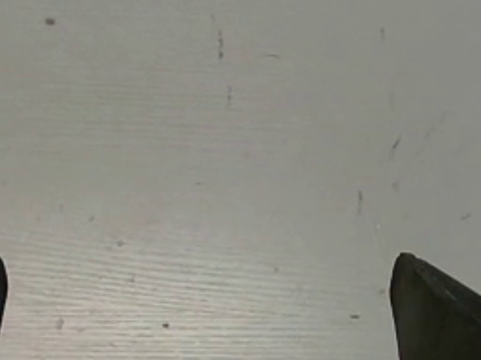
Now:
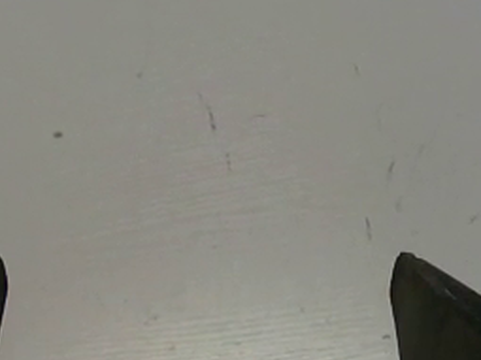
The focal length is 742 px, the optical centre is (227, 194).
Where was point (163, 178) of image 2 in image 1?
[156, 97]
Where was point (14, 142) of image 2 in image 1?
out of view
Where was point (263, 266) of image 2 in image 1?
[244, 216]
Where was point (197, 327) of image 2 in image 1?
[162, 263]
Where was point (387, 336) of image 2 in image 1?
[356, 316]
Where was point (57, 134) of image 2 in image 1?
[49, 21]
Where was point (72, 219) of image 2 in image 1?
[49, 118]
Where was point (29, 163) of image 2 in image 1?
[12, 45]
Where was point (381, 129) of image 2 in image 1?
[394, 101]
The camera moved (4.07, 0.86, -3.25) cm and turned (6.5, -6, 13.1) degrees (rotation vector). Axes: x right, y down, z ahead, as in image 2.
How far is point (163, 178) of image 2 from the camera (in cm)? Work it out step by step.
In image 1: (156, 97)
Lens distortion: small
With the camera's turn undone = (156, 97) rotated by (-6.5, 6, -13.1) degrees = (223, 191)
Shift in x = 223 - 163 = 60 px
Pixels from centre = 223 - 227 = -4 px
Depth = (focal length × move right - pixels from centre × move ahead) / shift = (742 × 4.07 - (-4) × (-3.25)) / 60 = (3019.94 - 13) / 60 = 3006.94 / 60 = 50.1 cm
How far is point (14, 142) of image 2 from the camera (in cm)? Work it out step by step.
In image 1: out of view, so can't triangulate
Depth by eye ≈ 53.4 cm
